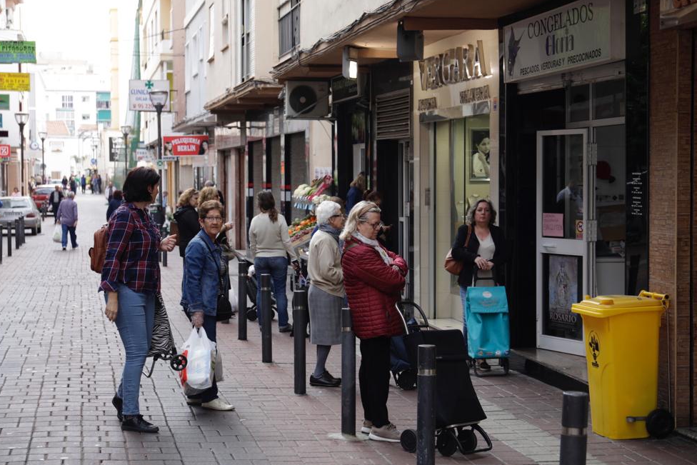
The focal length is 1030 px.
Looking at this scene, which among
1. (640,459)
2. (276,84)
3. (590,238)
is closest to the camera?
(640,459)

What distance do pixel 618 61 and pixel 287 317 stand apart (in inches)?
243

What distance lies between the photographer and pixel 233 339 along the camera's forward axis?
12.9 m

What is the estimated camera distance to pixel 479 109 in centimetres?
1180

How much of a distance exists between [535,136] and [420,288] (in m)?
3.81

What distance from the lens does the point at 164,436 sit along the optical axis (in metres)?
7.65

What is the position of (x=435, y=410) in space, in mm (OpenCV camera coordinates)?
(542, 1112, 6471)

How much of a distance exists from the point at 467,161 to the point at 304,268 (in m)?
2.54

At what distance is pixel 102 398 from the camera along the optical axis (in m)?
8.97

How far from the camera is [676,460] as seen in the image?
7.15m

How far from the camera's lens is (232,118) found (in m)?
28.3

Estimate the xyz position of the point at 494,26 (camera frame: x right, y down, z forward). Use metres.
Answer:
(1.59, -2.25, 11.25)

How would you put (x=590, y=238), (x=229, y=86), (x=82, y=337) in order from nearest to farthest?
(x=590, y=238), (x=82, y=337), (x=229, y=86)

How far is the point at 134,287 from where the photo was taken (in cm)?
765

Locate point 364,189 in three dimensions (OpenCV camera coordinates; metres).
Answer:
(0.24, -0.65, 15.60)

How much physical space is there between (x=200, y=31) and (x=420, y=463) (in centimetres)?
2978

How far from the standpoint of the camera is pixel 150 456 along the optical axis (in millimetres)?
7038

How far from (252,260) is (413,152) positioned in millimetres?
2705

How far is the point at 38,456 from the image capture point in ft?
22.7

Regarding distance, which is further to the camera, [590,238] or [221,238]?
[221,238]

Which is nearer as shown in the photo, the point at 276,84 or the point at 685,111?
the point at 685,111

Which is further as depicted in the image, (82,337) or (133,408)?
(82,337)

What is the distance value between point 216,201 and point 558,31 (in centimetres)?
360
